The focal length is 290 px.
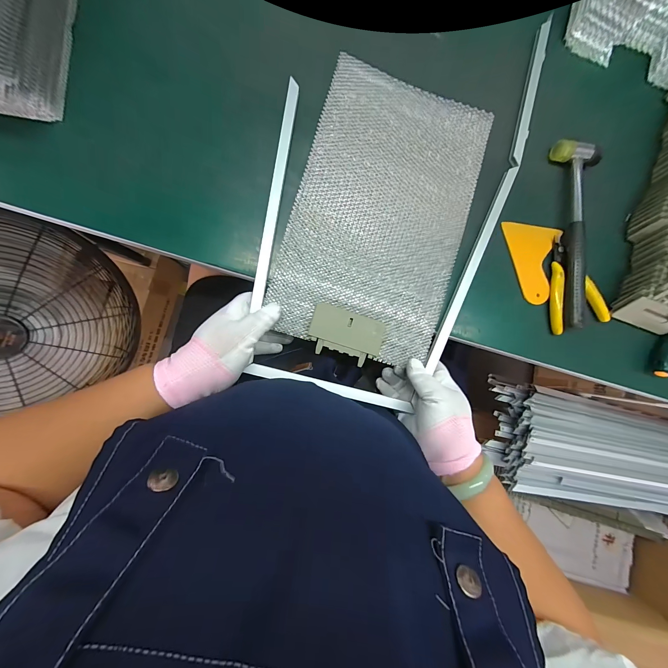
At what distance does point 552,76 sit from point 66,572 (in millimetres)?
645

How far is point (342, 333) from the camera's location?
0.33 m

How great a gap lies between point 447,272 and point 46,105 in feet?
1.50

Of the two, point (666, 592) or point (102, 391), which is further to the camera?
point (666, 592)

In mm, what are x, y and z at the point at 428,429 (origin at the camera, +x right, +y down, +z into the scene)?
(97, 98, 294)

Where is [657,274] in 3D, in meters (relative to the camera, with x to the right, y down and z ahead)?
(0.390, -0.072, 0.347)

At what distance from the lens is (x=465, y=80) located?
386mm

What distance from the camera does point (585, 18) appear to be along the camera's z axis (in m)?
0.37

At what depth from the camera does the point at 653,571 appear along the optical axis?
66.8 cm

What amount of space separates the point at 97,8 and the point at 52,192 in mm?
200

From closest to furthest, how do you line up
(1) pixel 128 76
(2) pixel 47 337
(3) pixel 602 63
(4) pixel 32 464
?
(4) pixel 32 464
(1) pixel 128 76
(3) pixel 602 63
(2) pixel 47 337

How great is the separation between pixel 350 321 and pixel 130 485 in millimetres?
239

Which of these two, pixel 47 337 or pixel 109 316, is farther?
pixel 109 316

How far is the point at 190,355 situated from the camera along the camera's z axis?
0.27 m

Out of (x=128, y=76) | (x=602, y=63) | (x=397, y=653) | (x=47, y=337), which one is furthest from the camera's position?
(x=47, y=337)

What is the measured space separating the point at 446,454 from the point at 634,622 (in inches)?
35.07

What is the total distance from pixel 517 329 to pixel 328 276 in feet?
0.82

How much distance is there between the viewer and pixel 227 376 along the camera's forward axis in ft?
0.89

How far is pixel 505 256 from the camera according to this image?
365 millimetres

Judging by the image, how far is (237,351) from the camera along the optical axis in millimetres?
270

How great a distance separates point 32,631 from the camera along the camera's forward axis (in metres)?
0.10

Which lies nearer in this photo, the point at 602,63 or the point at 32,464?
the point at 32,464

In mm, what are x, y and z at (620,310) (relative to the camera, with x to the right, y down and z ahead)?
(365, -30, 366)
